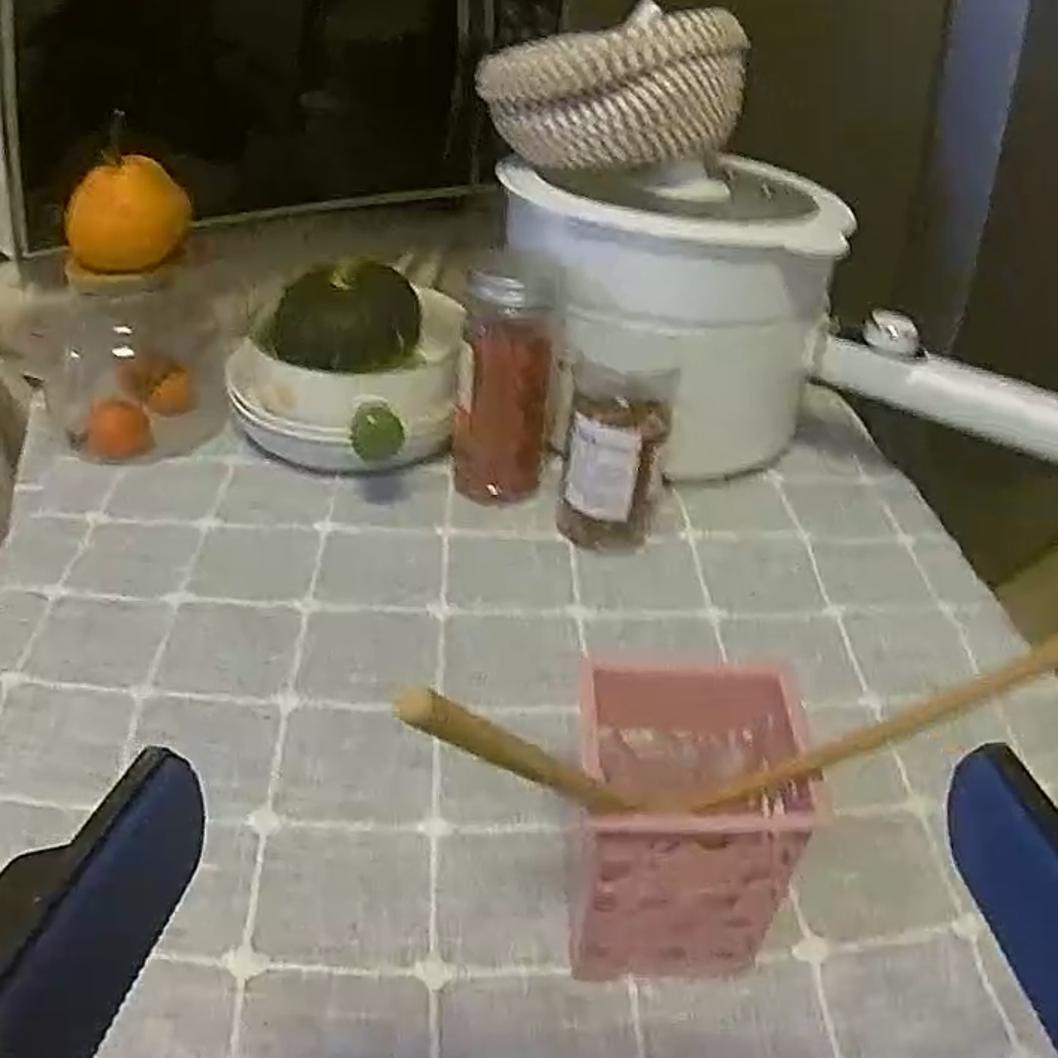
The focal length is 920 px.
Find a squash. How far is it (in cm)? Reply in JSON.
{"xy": [353, 317], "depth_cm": 55.9}
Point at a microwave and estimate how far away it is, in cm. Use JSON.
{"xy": [286, 41], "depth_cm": 57.7}
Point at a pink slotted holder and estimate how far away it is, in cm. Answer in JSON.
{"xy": [668, 891], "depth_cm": 27.8}
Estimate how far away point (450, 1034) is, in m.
0.282
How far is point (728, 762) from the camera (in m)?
0.333
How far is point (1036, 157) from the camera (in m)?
0.633
